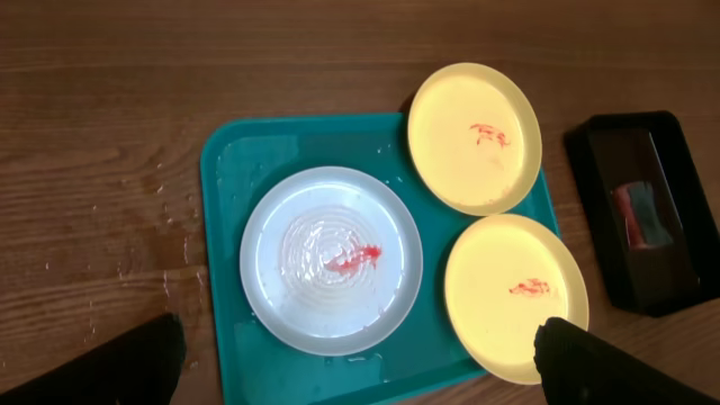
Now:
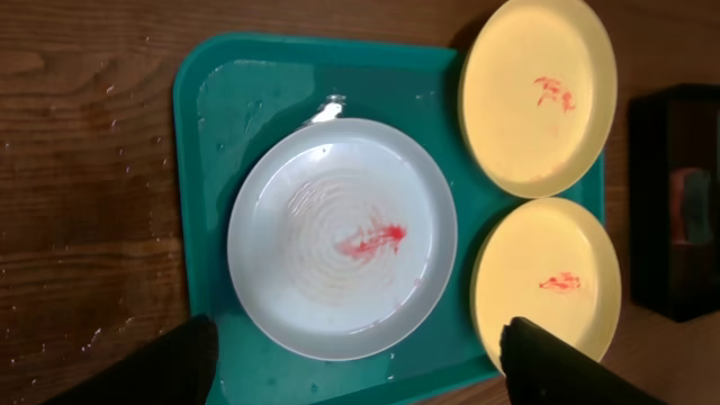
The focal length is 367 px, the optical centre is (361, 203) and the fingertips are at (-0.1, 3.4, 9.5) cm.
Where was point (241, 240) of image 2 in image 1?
[250, 264]
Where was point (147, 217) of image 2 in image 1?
[183, 250]
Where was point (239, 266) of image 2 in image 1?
[250, 284]
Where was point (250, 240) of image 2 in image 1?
[256, 264]
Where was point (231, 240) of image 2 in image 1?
[242, 264]
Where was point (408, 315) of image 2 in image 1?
[391, 319]
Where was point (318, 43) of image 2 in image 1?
[299, 120]
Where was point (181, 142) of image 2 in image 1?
[206, 196]
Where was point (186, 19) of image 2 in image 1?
[207, 116]
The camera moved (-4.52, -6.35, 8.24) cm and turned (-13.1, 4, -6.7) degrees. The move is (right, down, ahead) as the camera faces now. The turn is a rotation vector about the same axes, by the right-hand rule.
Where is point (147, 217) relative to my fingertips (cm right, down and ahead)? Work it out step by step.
Same point in image 1: (183, 250)
Lens distortion: small
Corrected for the turn = (183, 250) rotated by (13.1, -4, 6.7) degrees = (150, 142)
Shift in y = 142 − 217 = -75 px
Pixels from centre = 142 − 203 = -61 px
Depth = (focal length × move down − pixels from centre × move ahead) ÷ shift = (367 × (-6.35) − (-61) × 8.24) ÷ (-75) = (-2330.45 − (-502.64)) ÷ (-75) = -1827.81 ÷ (-75) = 24.4 cm
Right of the camera ≈ -14.4 cm
Down from the camera ≈ 0.9 cm
Offset = (right, down, depth) − fingertips = (-14.4, 0.9, 24.4) − (-0.1, 3.4, 9.5) = (-14.3, -2.5, 14.9) cm
Would the fingertips close on that exact spot? no
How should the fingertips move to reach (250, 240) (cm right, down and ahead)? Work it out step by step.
Same point in image 1: (256, 264)
Lens distortion: small
Corrected for the turn = (256, 264) rotated by (13.1, -4, 6.7) degrees = (227, 166)
Shift in y = 166 − 240 = -74 px
Pixels from centre = 166 − 203 = -37 px
Depth = (focal length × move down − pixels from centre × move ahead) ÷ shift = (367 × (-6.35) − (-37) × 8.24) ÷ (-74) = (-2330.45 − (-304.88)) ÷ (-74) = -2025.57 ÷ (-74) = 27.4 cm
Right of the camera = (x − centre x) × depth ÷ focal length = (250 − 361) × 27.4 ÷ 367 = -8.3 cm
Down from the camera = (y − centre y) × depth ÷ focal length = (240 − 203) × 27.4 ÷ 367 = 2.8 cm
Offset = (right, down, depth) − fingertips = (-8.3, 2.8, 27.4) − (-0.1, 3.4, 9.5) = (-8.2, -0.6, 17.9) cm
Would the fingertips close on that exact spot? no
